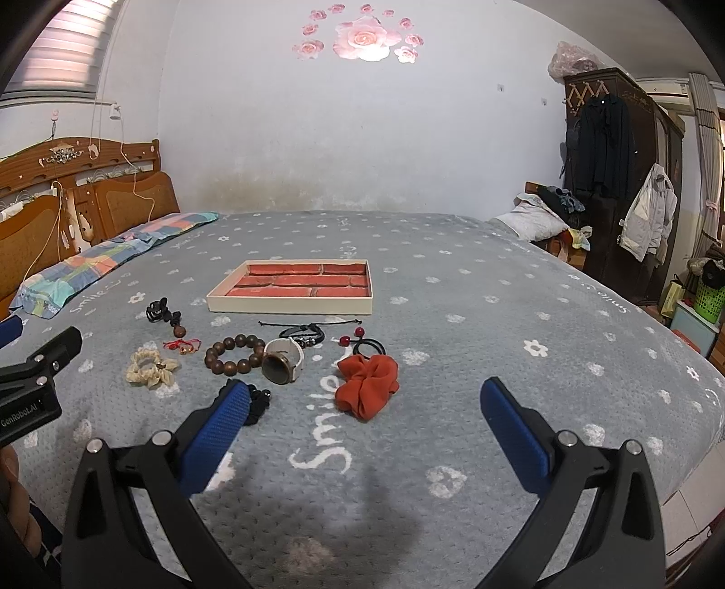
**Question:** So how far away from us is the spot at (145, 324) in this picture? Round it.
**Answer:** I'd estimate 44 centimetres.

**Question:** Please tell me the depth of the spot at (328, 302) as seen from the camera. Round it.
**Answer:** The camera is 51 centimetres from the spot at (328, 302).

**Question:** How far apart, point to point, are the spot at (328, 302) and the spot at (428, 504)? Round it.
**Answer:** About 38 centimetres apart.

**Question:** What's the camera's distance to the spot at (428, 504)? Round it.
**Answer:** Close to 19 centimetres.

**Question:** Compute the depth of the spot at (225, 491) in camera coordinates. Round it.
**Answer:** Depth: 18 centimetres.

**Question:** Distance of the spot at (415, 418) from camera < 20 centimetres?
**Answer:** no

